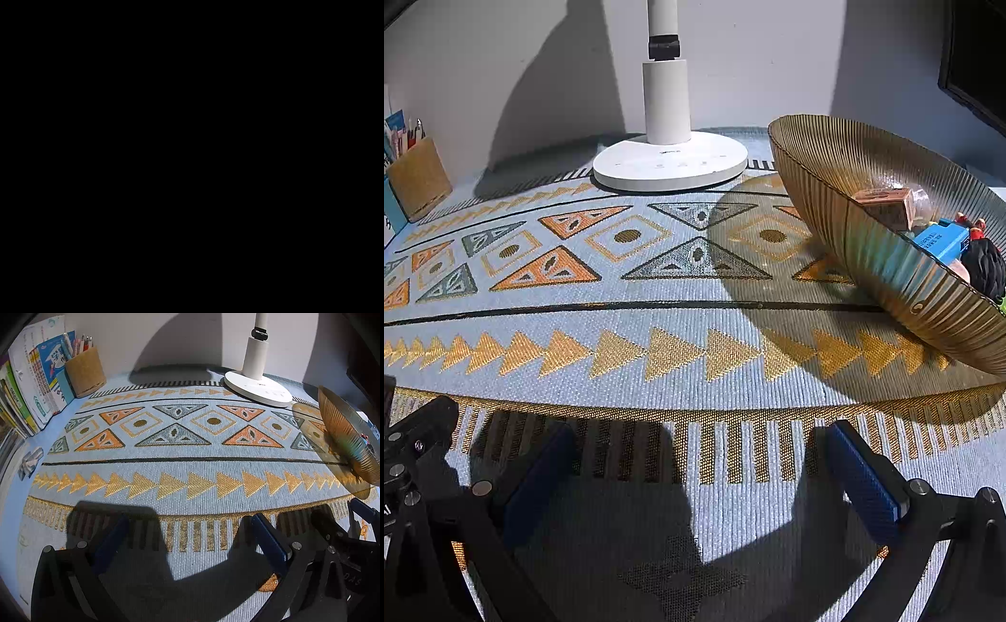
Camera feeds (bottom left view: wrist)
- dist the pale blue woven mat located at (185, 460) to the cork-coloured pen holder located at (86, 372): 341 mm
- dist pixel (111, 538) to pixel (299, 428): 285 mm
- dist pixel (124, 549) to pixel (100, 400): 285 mm
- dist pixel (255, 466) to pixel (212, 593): 124 mm
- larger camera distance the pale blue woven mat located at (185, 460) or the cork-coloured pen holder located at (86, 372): the cork-coloured pen holder
